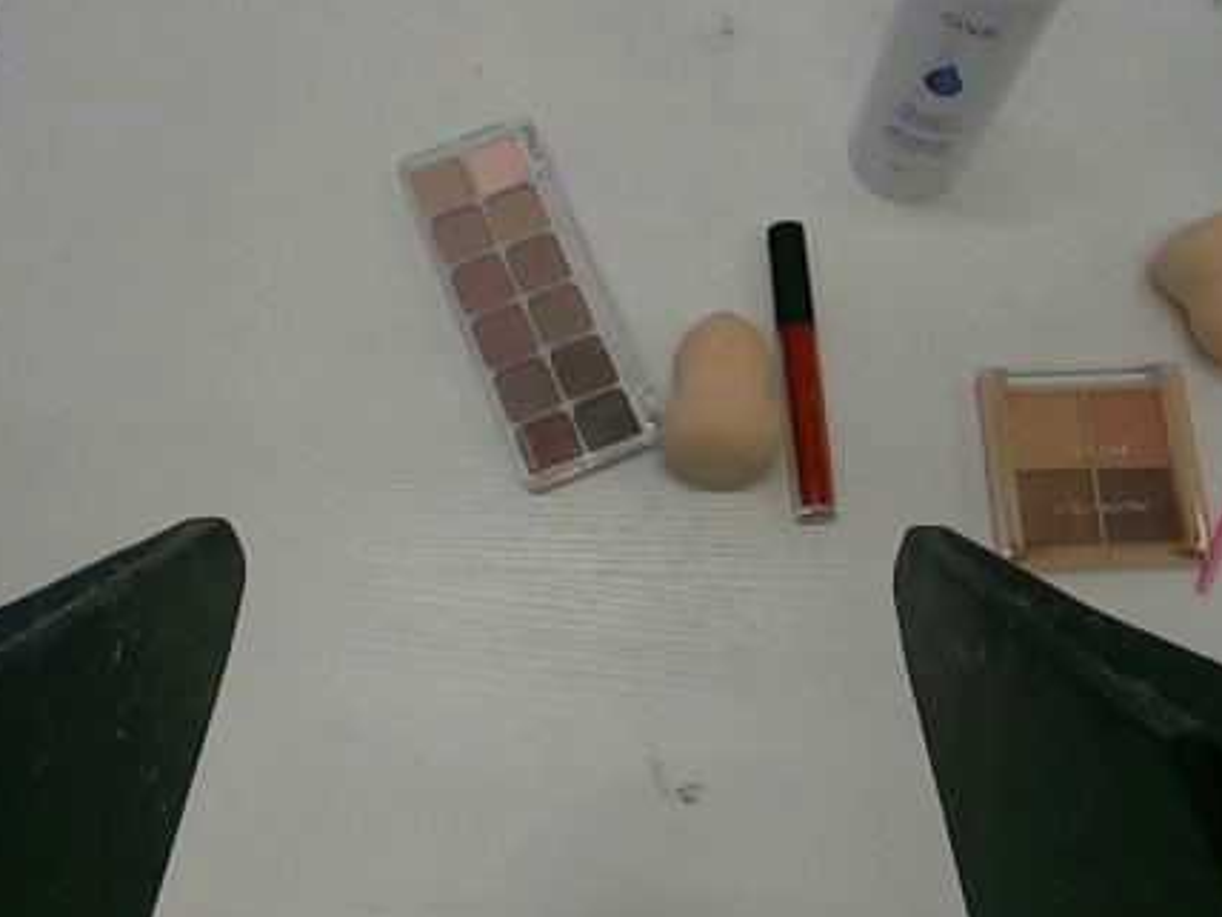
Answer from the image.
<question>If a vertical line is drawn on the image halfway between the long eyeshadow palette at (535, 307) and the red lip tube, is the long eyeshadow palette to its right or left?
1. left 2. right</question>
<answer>1.</answer>
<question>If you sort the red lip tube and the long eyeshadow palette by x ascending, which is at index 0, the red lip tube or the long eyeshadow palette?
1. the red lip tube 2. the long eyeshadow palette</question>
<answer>2.</answer>
